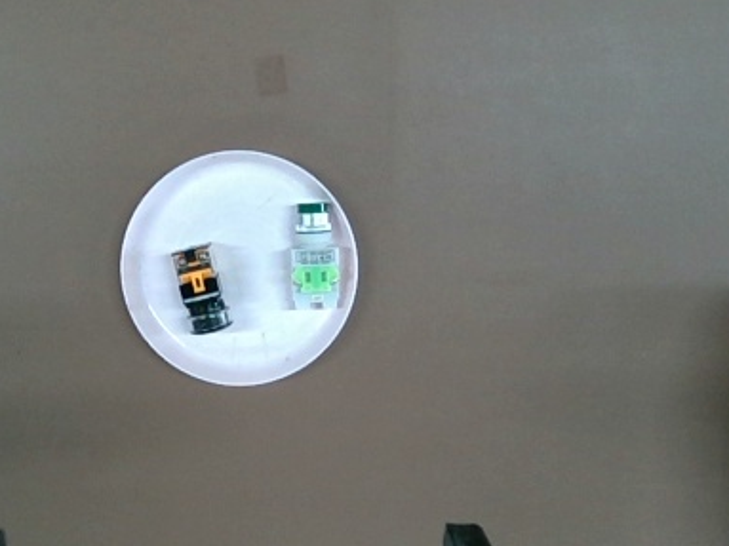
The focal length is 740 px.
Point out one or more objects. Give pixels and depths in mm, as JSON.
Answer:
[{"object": "plate", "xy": [233, 204], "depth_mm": 575}]

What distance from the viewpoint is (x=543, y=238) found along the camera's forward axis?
0.611 m

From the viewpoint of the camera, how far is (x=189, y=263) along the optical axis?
546mm

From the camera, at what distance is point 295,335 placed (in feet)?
1.949

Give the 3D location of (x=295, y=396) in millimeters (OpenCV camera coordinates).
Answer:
(-57, 101, 602)

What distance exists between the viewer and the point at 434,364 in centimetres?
61.3

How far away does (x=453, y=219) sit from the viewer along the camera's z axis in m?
0.600

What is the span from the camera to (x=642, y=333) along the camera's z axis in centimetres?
63.2

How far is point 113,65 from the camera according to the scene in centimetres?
55.0

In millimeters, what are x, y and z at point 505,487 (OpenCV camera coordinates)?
(115, 179, 634)

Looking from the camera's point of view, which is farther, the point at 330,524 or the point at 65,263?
the point at 330,524

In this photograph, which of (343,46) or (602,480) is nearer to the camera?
(343,46)

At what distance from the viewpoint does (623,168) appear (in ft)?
2.009

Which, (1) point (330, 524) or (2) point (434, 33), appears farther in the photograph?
(1) point (330, 524)

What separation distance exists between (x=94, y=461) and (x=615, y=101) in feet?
1.671

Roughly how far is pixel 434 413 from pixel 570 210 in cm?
19.7

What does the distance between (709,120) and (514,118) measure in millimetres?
156

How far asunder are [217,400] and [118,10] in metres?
0.317
